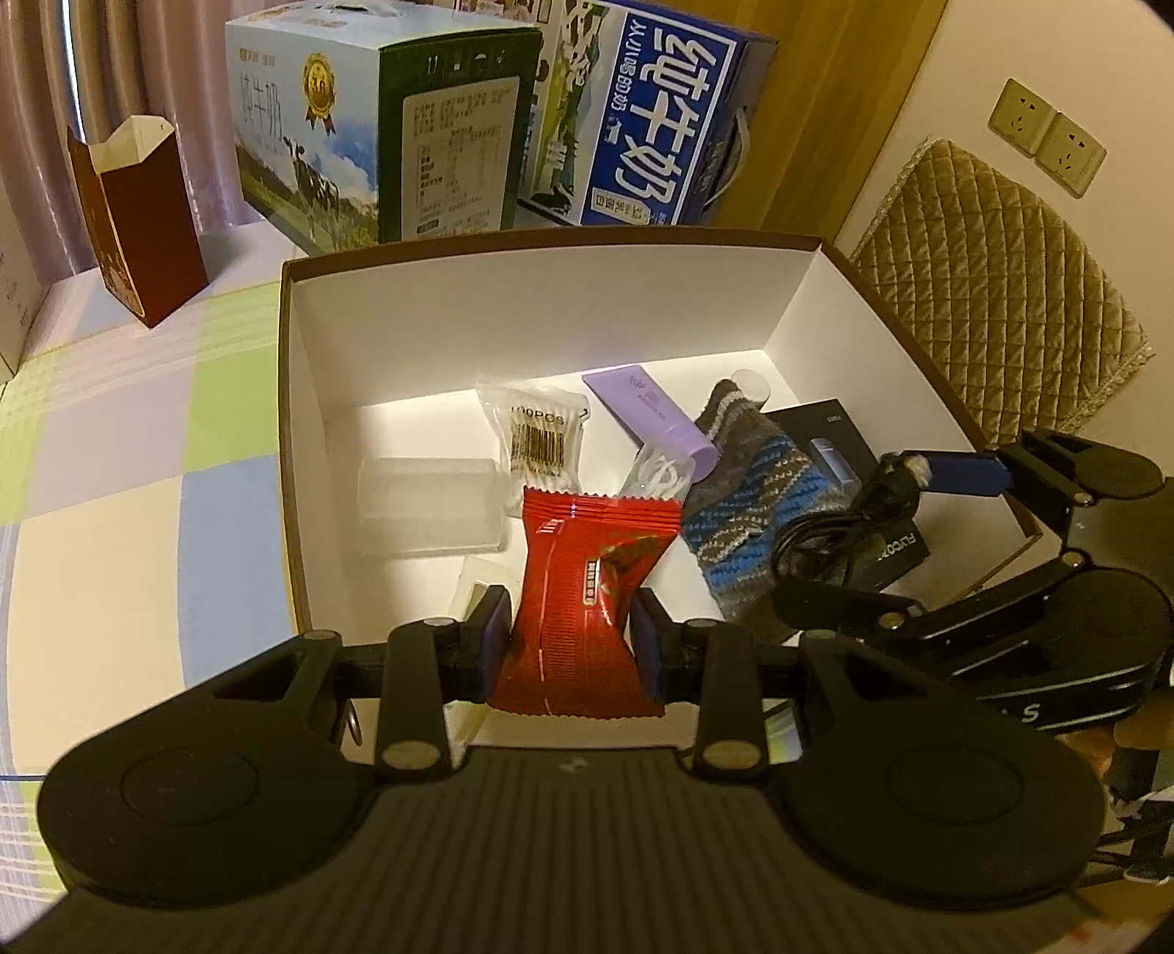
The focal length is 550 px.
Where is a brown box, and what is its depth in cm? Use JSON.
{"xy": [148, 210], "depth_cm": 26.7}
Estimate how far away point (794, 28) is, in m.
0.44
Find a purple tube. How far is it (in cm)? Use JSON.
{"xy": [629, 392], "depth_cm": 34.5}
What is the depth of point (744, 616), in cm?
27.1
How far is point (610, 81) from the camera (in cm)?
35.2
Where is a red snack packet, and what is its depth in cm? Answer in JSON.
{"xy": [593, 548], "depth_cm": 14.8}
